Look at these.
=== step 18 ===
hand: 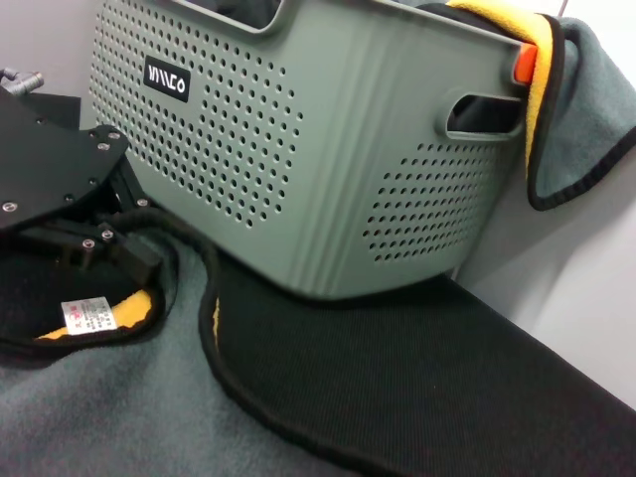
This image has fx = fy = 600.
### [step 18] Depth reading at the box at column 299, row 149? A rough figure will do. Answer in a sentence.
Looking through the camera, the box at column 299, row 149 is about 36cm away.

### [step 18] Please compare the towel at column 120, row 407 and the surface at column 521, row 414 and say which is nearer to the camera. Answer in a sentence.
Of the towel at column 120, row 407 and the surface at column 521, row 414, the camera is closer to the towel at column 120, row 407.

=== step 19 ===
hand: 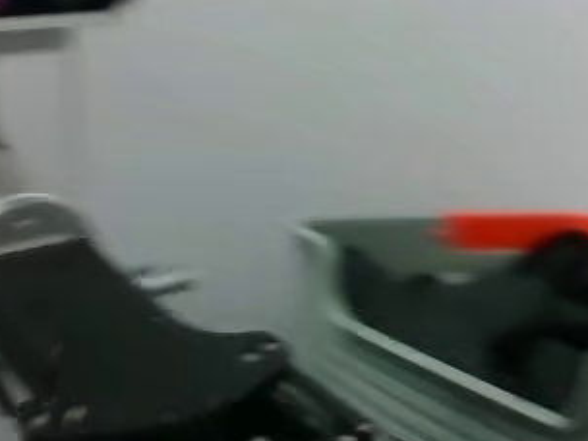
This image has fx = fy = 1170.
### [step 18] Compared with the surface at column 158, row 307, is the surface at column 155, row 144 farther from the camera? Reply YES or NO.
YES.

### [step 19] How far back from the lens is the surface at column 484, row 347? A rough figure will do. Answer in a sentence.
Relative to the camera, the surface at column 484, row 347 sits at a depth of 55cm.

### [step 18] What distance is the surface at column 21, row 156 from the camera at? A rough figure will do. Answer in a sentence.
The surface at column 21, row 156 is at a depth of 28cm.

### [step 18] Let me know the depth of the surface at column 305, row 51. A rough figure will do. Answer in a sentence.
The camera sees the surface at column 305, row 51 at a depth of 35cm.

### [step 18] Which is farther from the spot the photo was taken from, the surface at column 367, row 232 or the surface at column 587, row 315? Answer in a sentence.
Between the surface at column 367, row 232 and the surface at column 587, row 315, the object deeper in the scene is the surface at column 587, row 315.

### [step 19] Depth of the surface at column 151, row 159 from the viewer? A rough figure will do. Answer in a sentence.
The distance from the camera to the surface at column 151, row 159 is 78cm.

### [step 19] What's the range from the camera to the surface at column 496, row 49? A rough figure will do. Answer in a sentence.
The image puts the surface at column 496, row 49 at a depth of 83cm.

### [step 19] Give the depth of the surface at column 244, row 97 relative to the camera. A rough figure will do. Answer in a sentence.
The distance between the lens and the surface at column 244, row 97 is 79cm.

